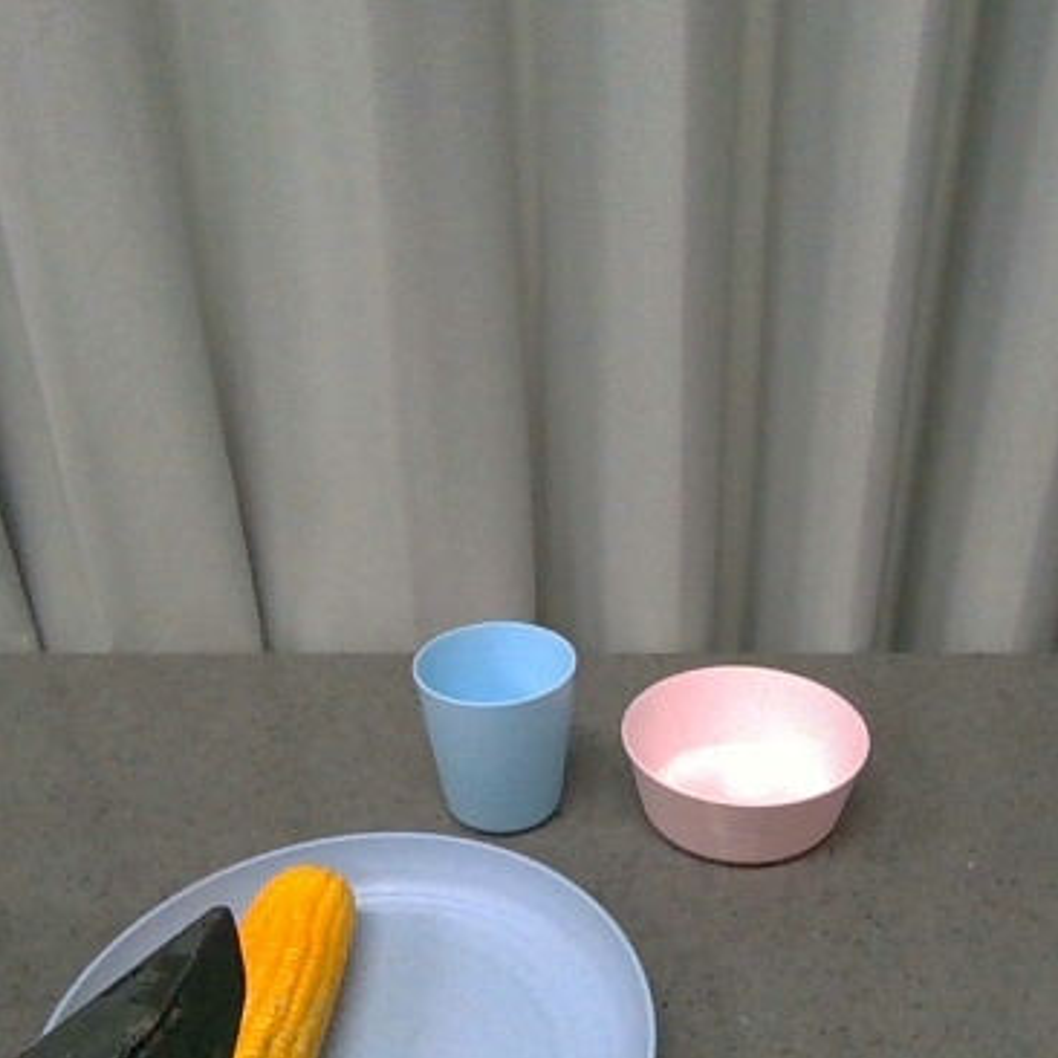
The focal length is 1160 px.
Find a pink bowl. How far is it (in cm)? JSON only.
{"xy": [750, 753], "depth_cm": 60.6}
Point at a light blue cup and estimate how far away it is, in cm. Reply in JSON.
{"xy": [492, 680], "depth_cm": 58.0}
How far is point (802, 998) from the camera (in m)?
0.47
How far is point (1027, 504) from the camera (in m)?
0.67
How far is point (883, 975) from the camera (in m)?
0.47
